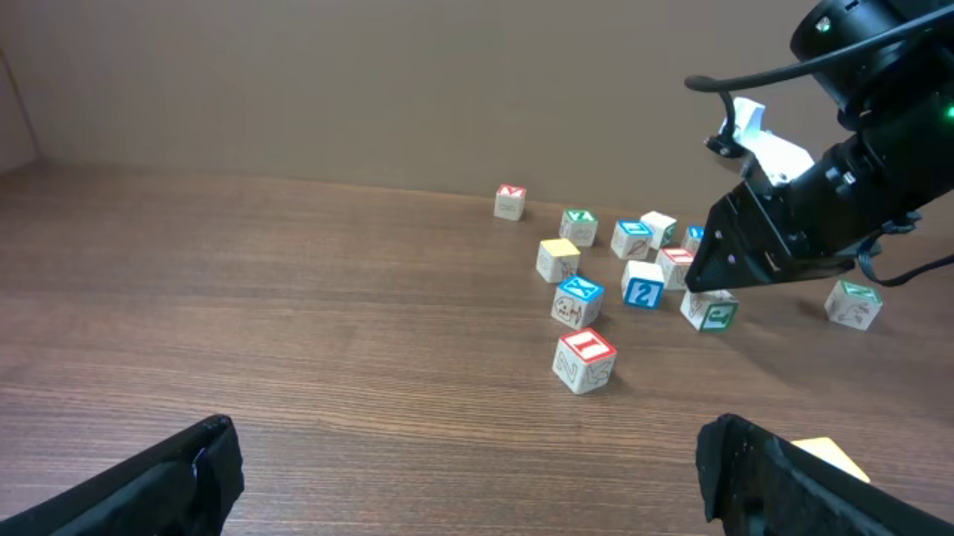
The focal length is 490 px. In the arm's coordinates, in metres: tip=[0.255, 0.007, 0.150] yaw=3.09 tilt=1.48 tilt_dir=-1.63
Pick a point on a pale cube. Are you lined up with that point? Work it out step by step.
Pale cube: pixel (585, 358)
Spot straight below the gripper: below the picture
Error right in the picture ≈ 0.087 m
Error up in the picture ≈ 0.183 m
Picture right, in the arm's axes = (cos(yaw), sin(yaw)) = (cos(3.09), sin(3.09)) = (-0.999, 0.052)
Picture up, in the arm's axes = (-sin(yaw), cos(yaw)) = (-0.052, -0.999)
Move = error right * picture right + error up * picture up = 0.087 * (-0.999, 0.052) + 0.183 * (-0.052, -0.999) = (-0.096, -0.178) m
Target = tip + move = (0.255, 0.007) + (-0.096, -0.178) = (0.159, -0.171) m
Length of the move = sqrt((-0.096)^2 + (-0.178)^2) = 0.202 m
Lined up (within 0.02 m)? 0.202 >= 0.02, so no
